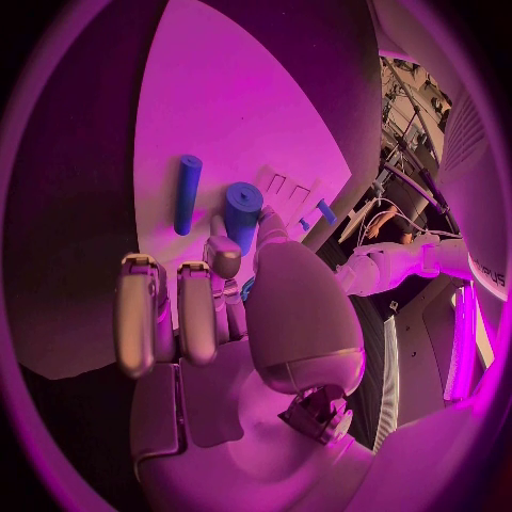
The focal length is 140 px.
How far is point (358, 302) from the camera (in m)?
1.836
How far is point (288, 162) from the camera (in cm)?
14.0
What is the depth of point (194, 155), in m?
0.083
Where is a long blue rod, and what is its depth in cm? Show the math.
Position in the image: (188, 192)
Edge pixels: (178, 233), (192, 156)
Span in pixels = sqrt((192 - 178)^2 + (233 - 156)^2) = 78 px
Actual span ≈ 4.8 cm
Distance from the camera = focal length * actual span / span in pixels = 140 * 4.8 / 78 = 8.6 cm
